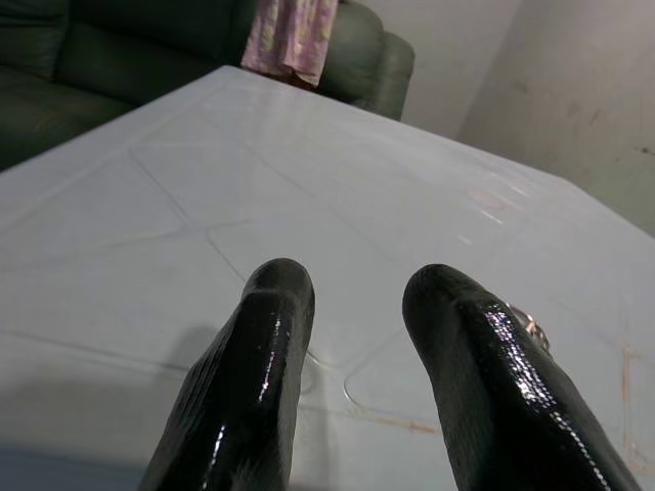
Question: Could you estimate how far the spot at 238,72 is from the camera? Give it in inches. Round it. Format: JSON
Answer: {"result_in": 28}

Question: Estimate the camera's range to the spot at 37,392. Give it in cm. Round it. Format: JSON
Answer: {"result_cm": 12}

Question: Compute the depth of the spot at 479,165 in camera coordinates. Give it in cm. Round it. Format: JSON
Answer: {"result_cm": 73}

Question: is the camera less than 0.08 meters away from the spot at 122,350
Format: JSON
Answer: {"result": false}

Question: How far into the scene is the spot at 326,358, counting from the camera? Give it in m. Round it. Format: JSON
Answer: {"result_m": 0.18}

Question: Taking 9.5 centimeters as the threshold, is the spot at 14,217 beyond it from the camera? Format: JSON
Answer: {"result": true}

